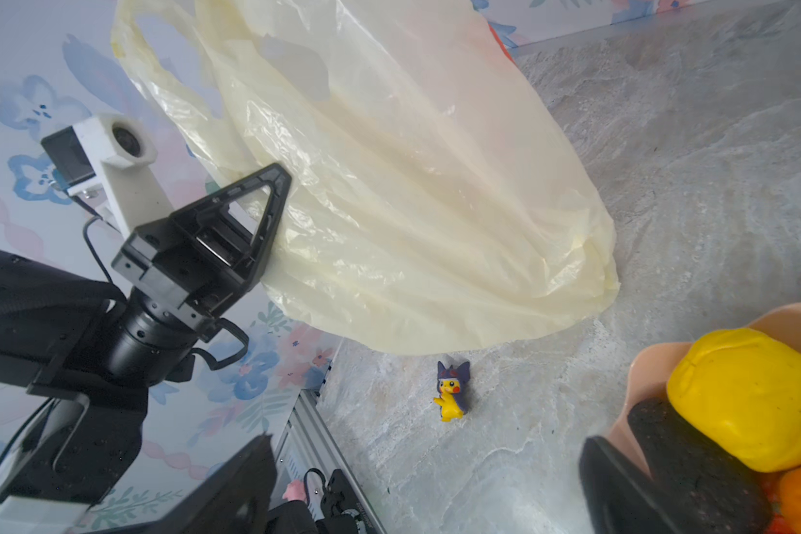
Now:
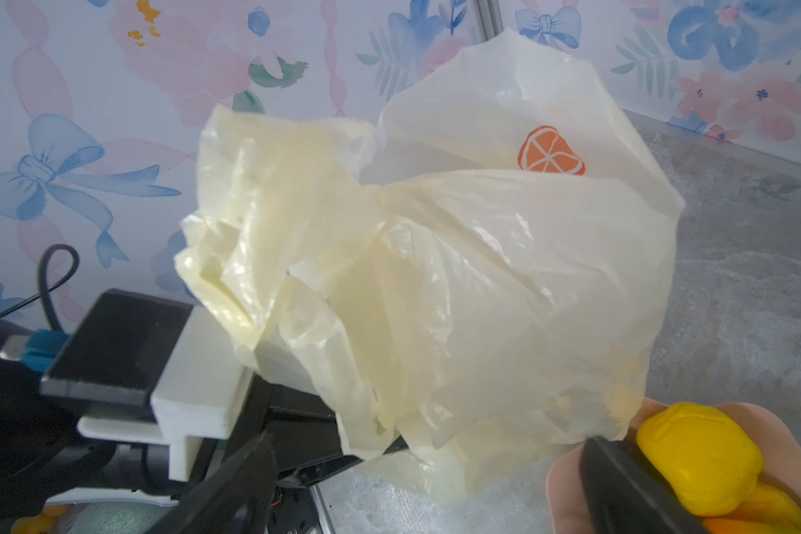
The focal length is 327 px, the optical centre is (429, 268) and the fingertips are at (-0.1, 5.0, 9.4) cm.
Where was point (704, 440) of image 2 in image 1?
[738, 376]
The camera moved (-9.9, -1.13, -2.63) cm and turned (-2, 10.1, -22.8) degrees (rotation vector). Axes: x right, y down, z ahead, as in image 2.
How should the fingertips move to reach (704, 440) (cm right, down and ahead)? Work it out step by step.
Match in image 1: (738, 376)
Lens distortion: small
Without the rotation = (738, 376) rotated by (2, -10.1, 22.8) degrees = (589, 438)
Disparity in x = 589 - 704 = -115 px
Pixels from centre = 589 - 429 = 160 px
Depth = (focal length · move right - pixels from centre · move ahead) / disparity = (327 · (-9.9) - 160 · (-2.63)) / (-115) = (-3237.3 - (-420.8)) / (-115) = -2816.5 / (-115) = 24.5 cm
Right of the camera ≈ 20.8 cm
Down from the camera ≈ 12.1 cm
Offset = (right, down, depth) - fingertips = (20.8, 12.1, 24.5) - (-0.1, 5.0, 9.4) = (20.9, 7.1, 15.1) cm
Between the fingers? no
